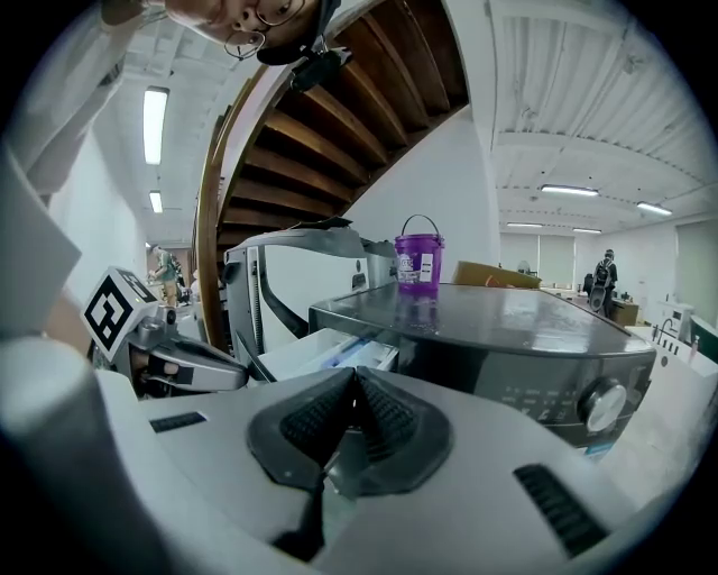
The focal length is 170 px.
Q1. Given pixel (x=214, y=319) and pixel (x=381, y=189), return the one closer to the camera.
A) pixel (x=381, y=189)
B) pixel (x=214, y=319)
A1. B

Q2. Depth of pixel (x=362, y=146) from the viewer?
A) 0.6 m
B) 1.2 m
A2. B

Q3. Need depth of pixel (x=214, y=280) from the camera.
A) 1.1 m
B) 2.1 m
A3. A

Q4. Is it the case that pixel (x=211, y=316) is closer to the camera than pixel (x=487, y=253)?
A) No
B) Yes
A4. B

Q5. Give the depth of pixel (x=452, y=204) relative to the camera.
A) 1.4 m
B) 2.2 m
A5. A

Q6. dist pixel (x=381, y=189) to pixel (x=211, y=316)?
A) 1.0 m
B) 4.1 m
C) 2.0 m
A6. C

